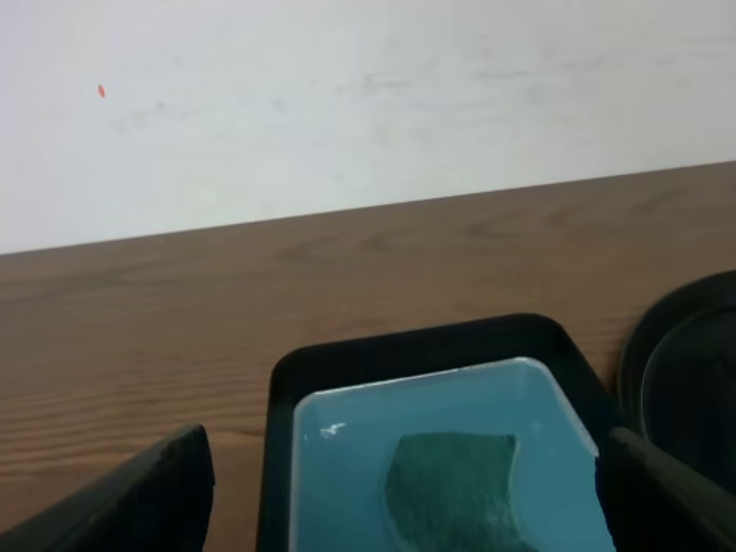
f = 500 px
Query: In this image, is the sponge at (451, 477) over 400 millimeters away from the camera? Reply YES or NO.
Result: NO
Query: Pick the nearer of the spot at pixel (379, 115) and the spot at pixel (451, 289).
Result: the spot at pixel (451, 289)
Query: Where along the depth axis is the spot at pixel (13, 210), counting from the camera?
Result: approximately 561 millimeters
